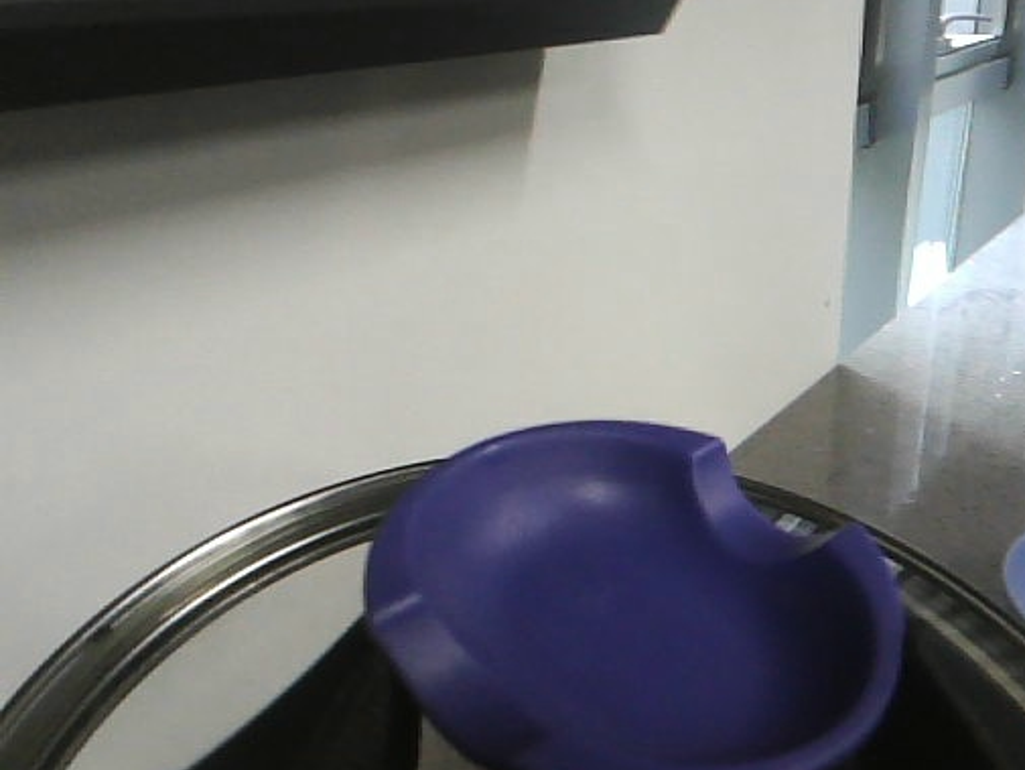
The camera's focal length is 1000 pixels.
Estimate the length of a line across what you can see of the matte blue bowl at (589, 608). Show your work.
True size ≈ 5.7 cm
Edges: (367, 593), (901, 634)
Size in pixels = sqrt((901 - 367)^2 + (634 - 593)^2) = 536 px
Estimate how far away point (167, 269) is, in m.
0.317
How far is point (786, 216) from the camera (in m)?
0.690
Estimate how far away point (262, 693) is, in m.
0.368
